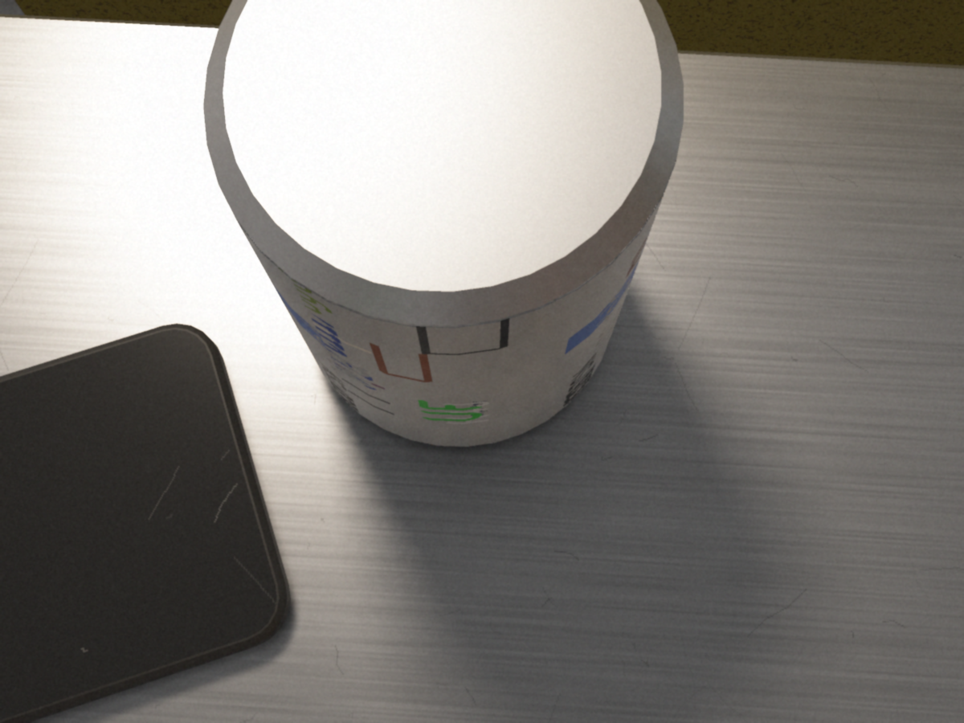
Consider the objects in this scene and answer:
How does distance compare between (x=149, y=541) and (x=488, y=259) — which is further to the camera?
(x=149, y=541)

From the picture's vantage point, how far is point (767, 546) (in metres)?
0.277

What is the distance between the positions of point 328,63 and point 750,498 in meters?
0.148

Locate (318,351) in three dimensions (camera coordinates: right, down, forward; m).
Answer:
(-0.032, -0.002, 0.236)

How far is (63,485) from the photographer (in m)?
0.272

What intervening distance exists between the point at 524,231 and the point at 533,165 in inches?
0.41

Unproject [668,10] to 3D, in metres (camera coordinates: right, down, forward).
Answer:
(0.110, -0.208, 0.724)

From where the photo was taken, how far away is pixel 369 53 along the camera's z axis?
186mm

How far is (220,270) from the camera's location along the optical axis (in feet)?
0.961

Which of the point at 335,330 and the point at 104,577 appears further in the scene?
the point at 104,577

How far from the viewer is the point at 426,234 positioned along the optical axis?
0.179 meters

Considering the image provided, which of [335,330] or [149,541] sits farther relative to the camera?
[149,541]

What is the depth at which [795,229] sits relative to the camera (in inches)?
11.61

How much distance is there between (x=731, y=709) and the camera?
26.8cm

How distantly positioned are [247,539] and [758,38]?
22.80 inches

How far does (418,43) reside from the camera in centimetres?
18.6
